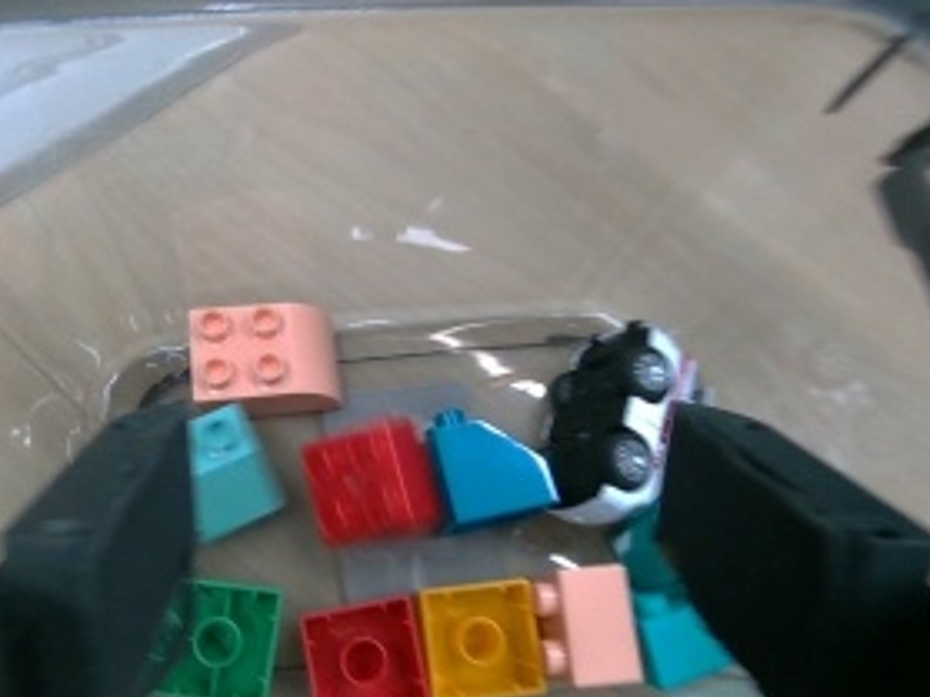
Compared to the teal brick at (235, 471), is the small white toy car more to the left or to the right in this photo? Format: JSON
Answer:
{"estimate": "right"}
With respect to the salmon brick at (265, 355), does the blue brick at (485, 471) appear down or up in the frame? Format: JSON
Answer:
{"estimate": "down"}
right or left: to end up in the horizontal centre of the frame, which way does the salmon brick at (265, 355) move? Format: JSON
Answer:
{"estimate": "right"}
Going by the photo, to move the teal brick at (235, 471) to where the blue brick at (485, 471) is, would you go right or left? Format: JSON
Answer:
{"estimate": "right"}
